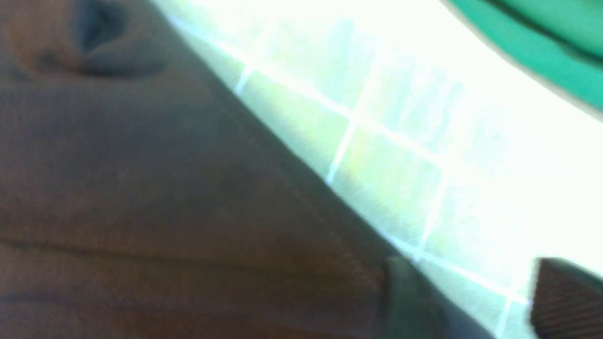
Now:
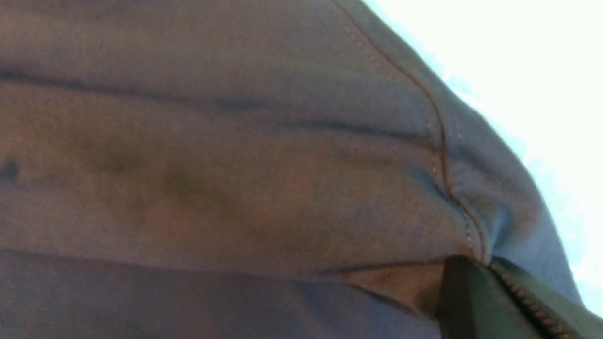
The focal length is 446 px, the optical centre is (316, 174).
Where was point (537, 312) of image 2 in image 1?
on the gripper
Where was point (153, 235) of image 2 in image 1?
out of view
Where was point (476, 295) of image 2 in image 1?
on the gripper
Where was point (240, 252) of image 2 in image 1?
out of view
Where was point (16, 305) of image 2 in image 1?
out of view
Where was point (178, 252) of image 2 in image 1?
out of view
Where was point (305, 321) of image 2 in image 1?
out of view
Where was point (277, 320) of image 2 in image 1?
out of view
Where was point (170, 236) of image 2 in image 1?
out of view
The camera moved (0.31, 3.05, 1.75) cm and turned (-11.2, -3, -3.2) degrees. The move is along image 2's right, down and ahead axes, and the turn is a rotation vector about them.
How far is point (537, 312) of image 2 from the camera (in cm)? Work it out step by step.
Same point in image 1: it moves with the camera, so can't triangulate
Depth ≈ 8.5 cm
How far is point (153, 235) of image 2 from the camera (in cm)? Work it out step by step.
Same point in image 1: out of view, so can't triangulate
Depth ≈ 15.0 cm
